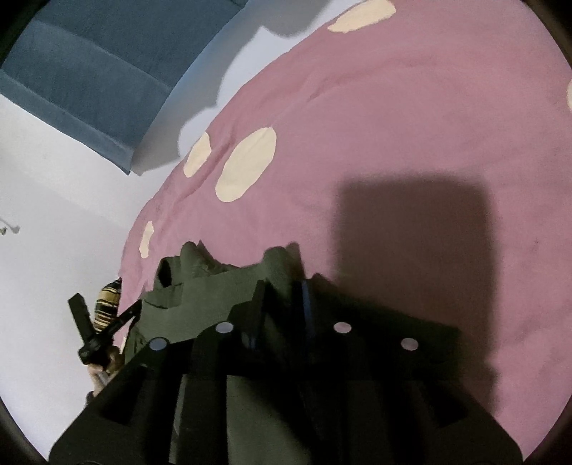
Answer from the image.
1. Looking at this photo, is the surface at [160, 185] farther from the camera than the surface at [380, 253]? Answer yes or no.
yes
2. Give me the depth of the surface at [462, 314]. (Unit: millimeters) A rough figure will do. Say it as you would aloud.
sixty-nine millimetres
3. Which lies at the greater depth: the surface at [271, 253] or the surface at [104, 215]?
the surface at [104, 215]
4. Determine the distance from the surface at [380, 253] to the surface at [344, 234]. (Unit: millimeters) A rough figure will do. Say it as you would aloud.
twenty-seven millimetres
